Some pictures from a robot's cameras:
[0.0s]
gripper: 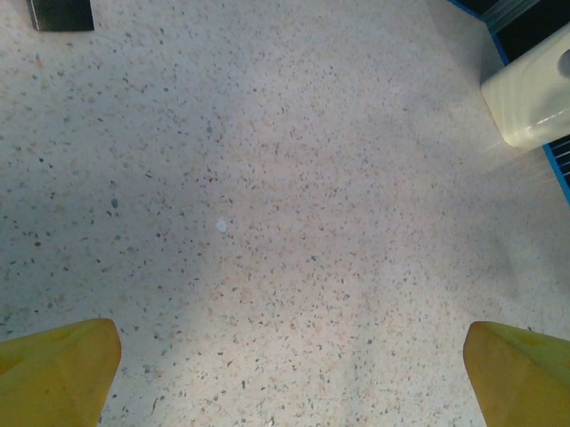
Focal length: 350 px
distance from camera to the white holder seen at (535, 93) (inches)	19.3
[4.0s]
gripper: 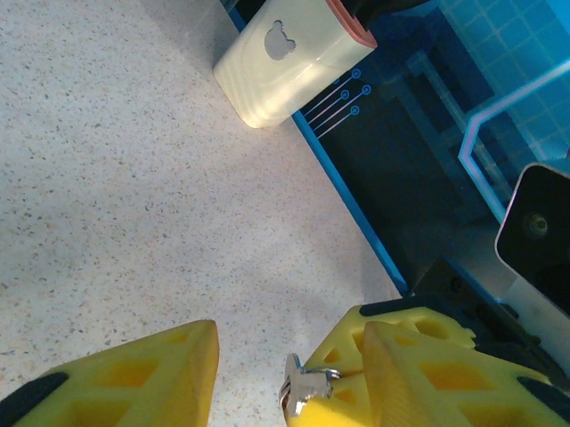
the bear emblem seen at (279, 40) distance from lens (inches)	18.2
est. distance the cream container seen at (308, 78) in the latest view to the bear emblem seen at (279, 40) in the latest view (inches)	2.5
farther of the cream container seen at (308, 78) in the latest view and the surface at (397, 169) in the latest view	surface at (397, 169) in the latest view
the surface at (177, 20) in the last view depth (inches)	21.1
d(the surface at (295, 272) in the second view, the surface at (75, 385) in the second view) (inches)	15.8
